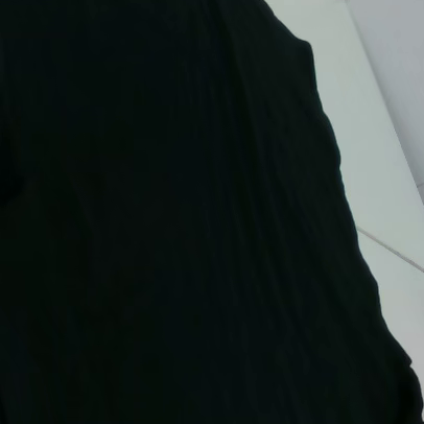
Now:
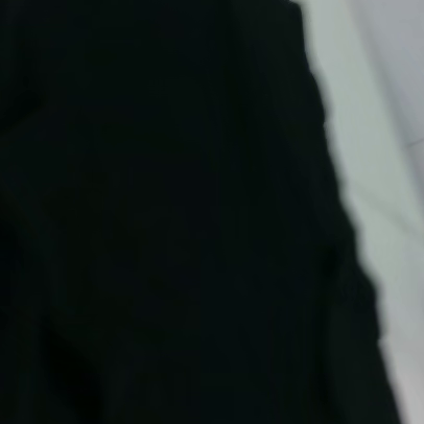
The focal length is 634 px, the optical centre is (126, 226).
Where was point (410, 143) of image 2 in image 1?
[423, 182]
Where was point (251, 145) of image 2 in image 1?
[255, 206]
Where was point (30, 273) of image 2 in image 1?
[0, 404]
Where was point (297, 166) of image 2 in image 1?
[306, 223]
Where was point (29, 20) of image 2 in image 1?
[5, 98]
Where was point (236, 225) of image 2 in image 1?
[243, 300]
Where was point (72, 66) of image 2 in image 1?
[54, 143]
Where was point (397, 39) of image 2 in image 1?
[403, 75]
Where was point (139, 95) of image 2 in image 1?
[131, 167]
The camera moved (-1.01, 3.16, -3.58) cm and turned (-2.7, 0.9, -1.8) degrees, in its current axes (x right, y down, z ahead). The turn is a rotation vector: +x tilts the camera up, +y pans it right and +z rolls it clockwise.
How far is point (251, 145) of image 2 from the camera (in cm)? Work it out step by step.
In image 1: (255, 206)
Lens distortion: small
With the camera's turn undone = (255, 206) rotated by (2.7, -0.9, 1.8) degrees = (246, 180)
Disparity in y = 180 − 145 = 35 px
Pixels from centre = 180 − 226 = -46 px
Depth = (focal length × move down − pixels from centre × move ahead) / disparity = (634 × 3.16 − (-46) × (-3.58)) / 35 = (2003.44 − 164.68) / 35 = 1838.76 / 35 = 52.5 cm
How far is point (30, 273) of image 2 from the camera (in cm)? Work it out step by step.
In image 1: (0, 404)
Lens distortion: small
With the camera's turn undone = (0, 404) rotated by (2.7, -0.9, 1.8) degrees = (-14, 369)
Disparity in y = 369 − 273 = 96 px
Pixels from centre = 369 − 226 = 143 px
Depth = (focal length × move down − pixels from centre × move ahead) / disparity = (634 × 3.16 − 143 × (-3.58)) / 96 = (2003.44 − (-511.94)) / 96 = 2515.38 / 96 = 26.2 cm
